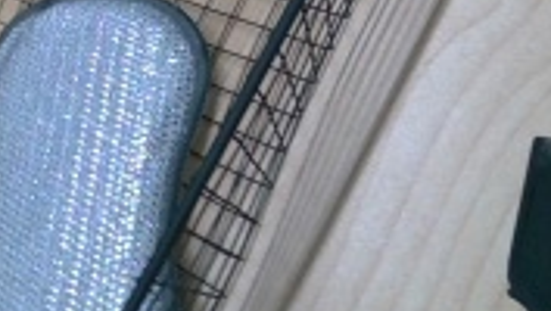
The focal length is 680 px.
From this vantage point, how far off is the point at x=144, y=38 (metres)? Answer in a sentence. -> The point at x=144, y=38 appears at a camera distance of 0.244 m.
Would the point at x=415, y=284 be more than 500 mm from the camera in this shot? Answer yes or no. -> No
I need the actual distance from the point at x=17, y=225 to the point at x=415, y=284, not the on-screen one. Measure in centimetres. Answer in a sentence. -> A straight line from the point at x=17, y=225 to the point at x=415, y=284 would be 13.7 cm long.
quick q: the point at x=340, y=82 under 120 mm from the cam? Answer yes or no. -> No
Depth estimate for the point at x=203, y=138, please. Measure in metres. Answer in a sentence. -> The point at x=203, y=138 appears at a camera distance of 0.250 m.
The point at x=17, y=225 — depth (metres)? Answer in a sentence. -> The range from the camera to the point at x=17, y=225 is 0.237 m.
